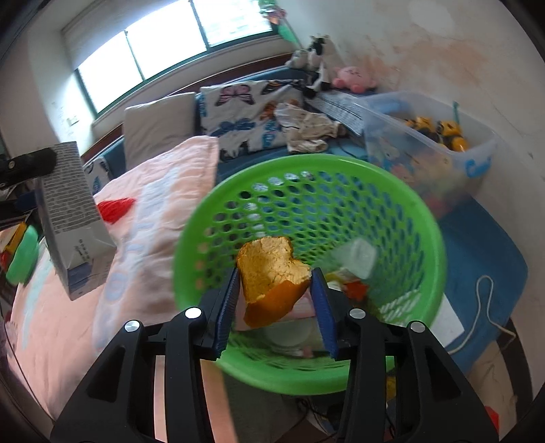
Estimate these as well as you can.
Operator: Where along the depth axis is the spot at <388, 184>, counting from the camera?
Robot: 226 mm
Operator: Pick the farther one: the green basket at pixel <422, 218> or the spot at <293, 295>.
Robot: The green basket at pixel <422, 218>
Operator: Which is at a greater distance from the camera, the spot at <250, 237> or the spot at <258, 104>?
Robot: The spot at <258, 104>
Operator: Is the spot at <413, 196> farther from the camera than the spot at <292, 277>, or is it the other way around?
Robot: The spot at <413, 196>
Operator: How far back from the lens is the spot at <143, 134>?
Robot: 989 mm
